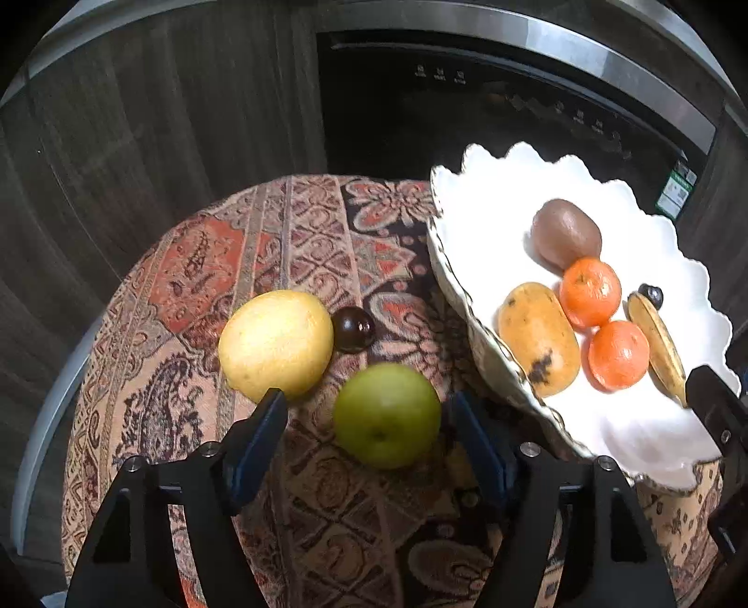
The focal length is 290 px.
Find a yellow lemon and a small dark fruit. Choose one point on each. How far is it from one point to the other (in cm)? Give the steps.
Yellow lemon: at (276, 345), depth ≈ 11.8 cm
Small dark fruit: at (353, 328), depth ≈ 15.4 cm
Gap in the image plane ≈ 3.2 cm
Depth gap = 15.4 - 11.8 = 3.6 cm
Total distance = sqrt(gap in the image plane^2 + depth gap^2) = sqrt(3.2^2 + 3.6^2) = 4.8 cm
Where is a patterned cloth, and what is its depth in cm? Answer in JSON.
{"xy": [299, 233], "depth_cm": 23.0}
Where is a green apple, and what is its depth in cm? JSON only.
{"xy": [387, 414], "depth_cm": 10.7}
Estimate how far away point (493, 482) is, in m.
0.067
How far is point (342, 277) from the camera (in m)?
0.201
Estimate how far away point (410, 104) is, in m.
0.327
